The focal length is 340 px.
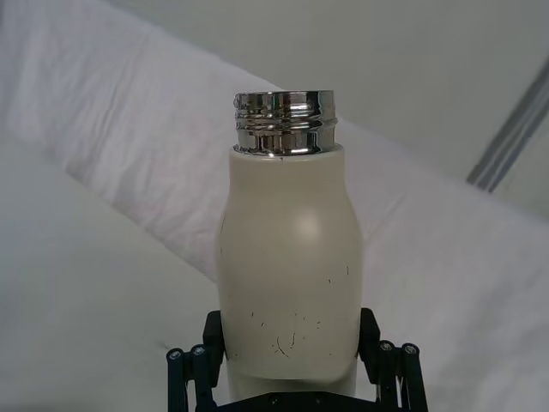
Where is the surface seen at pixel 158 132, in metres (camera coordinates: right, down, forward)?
(-0.220, -0.144, 0.616)

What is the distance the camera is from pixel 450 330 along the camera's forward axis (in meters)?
0.468

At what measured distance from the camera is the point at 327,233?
128 millimetres

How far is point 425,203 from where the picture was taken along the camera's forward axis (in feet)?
1.527

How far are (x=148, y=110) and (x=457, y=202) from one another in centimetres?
53.8

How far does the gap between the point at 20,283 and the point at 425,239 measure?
491 mm

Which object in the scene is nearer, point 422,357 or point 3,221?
point 3,221

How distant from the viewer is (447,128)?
2.168ft

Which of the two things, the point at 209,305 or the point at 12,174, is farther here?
the point at 12,174

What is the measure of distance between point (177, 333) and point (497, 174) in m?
0.609

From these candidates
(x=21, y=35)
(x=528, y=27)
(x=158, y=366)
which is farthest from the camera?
(x=21, y=35)

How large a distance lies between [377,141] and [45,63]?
70.1cm

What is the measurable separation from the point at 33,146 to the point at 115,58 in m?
0.282

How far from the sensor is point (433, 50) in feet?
2.176

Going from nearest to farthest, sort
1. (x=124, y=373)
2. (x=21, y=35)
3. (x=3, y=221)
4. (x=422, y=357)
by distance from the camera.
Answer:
(x=124, y=373), (x=3, y=221), (x=422, y=357), (x=21, y=35)

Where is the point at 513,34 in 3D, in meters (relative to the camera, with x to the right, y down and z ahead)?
(0.428, -0.322, 0.610)

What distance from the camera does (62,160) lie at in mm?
702

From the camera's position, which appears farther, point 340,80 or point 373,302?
point 340,80

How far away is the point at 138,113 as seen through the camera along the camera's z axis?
0.628 metres

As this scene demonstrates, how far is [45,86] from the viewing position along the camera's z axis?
27.78 inches

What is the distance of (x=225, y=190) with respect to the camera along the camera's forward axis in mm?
576

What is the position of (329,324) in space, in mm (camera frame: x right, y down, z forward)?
(21, 46, 138)

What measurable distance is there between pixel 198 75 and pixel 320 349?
550 mm
